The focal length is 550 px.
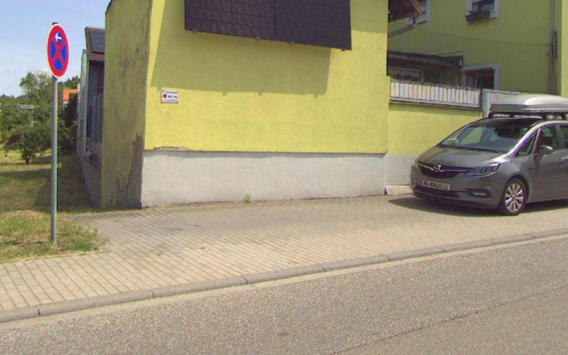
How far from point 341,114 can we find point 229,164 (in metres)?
2.60

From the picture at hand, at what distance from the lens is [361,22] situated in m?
11.0

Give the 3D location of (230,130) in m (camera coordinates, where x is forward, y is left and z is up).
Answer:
(9.55, 0.93, 0.79)

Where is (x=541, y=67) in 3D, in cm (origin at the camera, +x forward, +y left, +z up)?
(1503, -656, 277)

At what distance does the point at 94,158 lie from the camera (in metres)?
19.5

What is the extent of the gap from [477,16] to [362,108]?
24.9ft

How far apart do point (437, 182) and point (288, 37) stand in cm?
359

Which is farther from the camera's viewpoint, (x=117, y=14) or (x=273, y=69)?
(x=117, y=14)

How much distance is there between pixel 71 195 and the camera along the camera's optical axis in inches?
830

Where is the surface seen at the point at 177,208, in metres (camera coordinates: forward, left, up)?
(8.96, 1.75, -0.49)

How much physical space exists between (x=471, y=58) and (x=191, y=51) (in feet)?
35.2

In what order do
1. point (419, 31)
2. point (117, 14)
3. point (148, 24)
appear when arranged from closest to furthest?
point (148, 24), point (117, 14), point (419, 31)

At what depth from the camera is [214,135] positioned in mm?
9378

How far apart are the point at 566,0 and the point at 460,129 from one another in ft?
18.9

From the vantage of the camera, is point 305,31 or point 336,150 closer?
point 305,31

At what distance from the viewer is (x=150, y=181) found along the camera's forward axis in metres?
8.86

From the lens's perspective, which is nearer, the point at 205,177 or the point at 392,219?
the point at 392,219

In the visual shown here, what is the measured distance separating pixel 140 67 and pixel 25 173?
25.3 m

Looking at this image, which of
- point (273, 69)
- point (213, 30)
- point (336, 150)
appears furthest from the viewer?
point (336, 150)

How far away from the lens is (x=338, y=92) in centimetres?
1080

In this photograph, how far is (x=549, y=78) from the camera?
1484 cm

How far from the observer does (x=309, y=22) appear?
994cm

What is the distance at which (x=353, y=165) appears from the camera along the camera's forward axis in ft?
36.8
